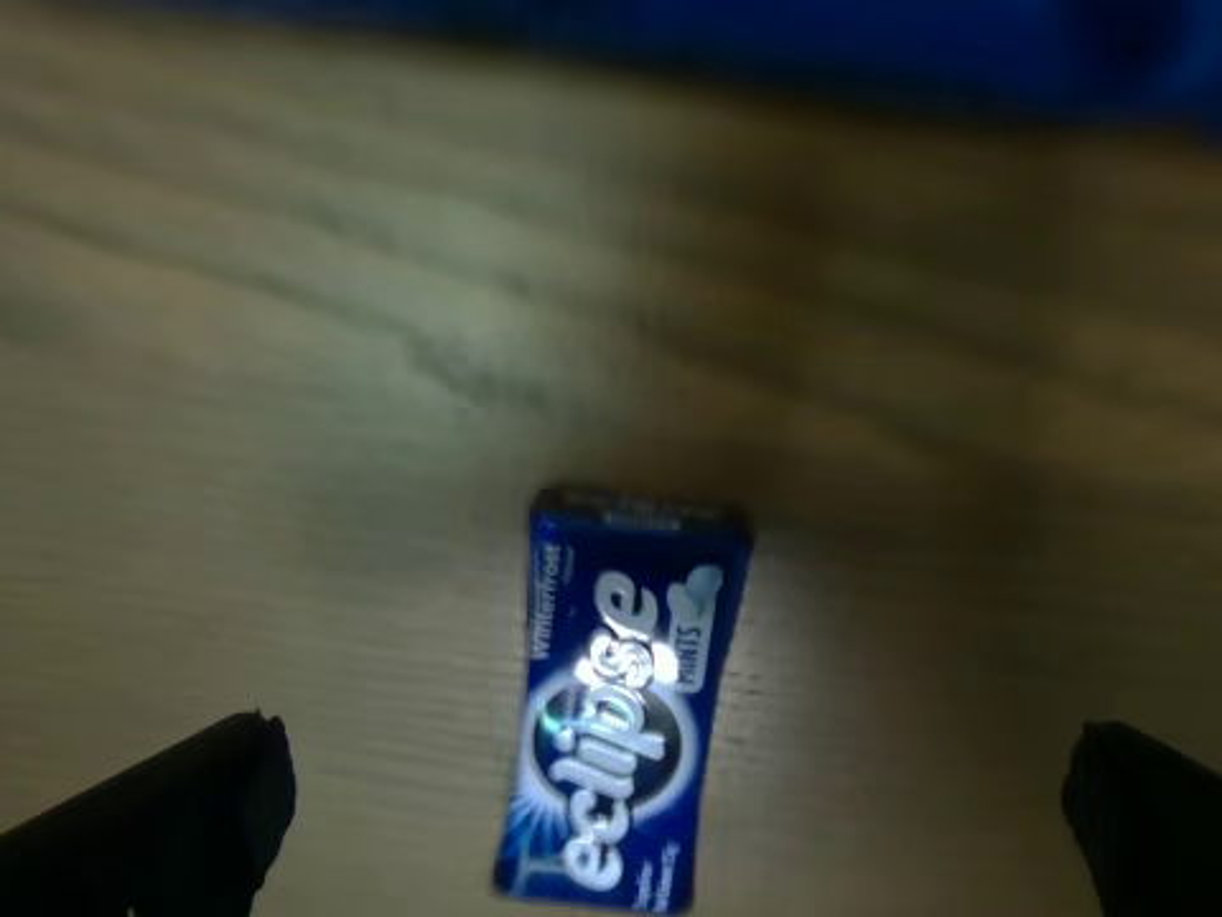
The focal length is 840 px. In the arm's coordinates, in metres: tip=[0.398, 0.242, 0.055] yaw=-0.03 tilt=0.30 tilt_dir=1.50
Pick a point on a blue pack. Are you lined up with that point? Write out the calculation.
Blue pack: at (637, 561)
Spot straight below the gripper: (690, 602)
Offset right in the picture ~ -0.009 m
Offset up in the picture ~ 0.007 m
Picture right, in the arm's axes = (cos(yaw), sin(yaw)) = (cos(-0.03), sin(-0.03)) = (1.000, -0.030)
Picture up, in the arm's axes = (-sin(yaw), cos(yaw)) = (0.030, 1.000)
Move = offset right * picture right + offset up * picture up = -0.009 * (1.000, -0.030) + 0.007 * (0.030, 1.000) = (-0.009, 0.007) m
New position = tip + move = (0.398, 0.242) + (-0.009, 0.007) = (0.389, 0.249) m
Distance to move = sqrt((-0.009)**2 + 0.007**2) = 0.011 m
Lined up (within 0.02 m)? 0.011 < 0.02, so yes
